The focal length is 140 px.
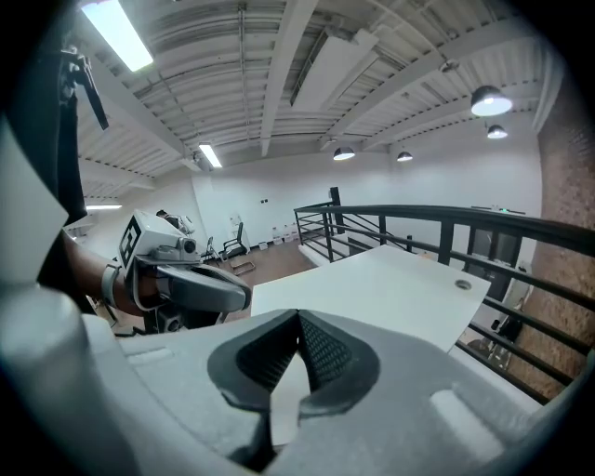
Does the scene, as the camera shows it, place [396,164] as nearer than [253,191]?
No

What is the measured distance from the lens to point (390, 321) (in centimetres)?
30.8

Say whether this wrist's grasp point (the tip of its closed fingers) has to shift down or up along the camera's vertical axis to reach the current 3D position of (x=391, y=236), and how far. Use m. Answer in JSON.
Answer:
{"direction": "up", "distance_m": 0.060}

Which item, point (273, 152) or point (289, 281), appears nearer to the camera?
point (289, 281)

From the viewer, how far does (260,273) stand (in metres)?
2.606

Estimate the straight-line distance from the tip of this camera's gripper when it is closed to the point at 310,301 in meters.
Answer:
0.411

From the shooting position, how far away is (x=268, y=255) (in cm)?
344.4

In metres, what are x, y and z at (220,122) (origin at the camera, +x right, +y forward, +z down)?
(-1.437, 1.969, -2.136)

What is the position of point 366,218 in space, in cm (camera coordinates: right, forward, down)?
(204.9, 395.8, -58.8)

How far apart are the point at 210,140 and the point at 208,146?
3.403 feet

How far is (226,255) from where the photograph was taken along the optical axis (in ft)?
8.327

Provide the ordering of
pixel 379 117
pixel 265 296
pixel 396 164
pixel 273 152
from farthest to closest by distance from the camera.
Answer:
pixel 396 164
pixel 273 152
pixel 379 117
pixel 265 296

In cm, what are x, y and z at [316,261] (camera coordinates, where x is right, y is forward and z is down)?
(29.9, 229.0, 40.0)

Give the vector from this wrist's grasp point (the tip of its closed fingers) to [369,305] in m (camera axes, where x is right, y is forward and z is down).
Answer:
(0.229, 0.281, 0.159)

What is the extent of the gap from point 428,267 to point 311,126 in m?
3.826

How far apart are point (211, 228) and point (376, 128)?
553.7 centimetres

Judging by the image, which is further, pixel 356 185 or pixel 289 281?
pixel 356 185

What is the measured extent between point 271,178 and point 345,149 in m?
2.113

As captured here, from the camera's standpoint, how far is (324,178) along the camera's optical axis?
4171 millimetres

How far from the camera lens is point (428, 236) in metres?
3.824

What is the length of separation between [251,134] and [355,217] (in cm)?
349.8

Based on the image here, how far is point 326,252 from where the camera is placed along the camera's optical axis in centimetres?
232.1

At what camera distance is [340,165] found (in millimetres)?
4207

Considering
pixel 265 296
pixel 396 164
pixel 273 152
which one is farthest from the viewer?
pixel 396 164

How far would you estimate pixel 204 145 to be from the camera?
1724 millimetres

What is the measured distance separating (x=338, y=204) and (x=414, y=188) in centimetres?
336.2

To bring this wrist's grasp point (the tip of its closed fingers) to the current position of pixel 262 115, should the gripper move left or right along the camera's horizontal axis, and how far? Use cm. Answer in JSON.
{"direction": "left", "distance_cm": 66.3}
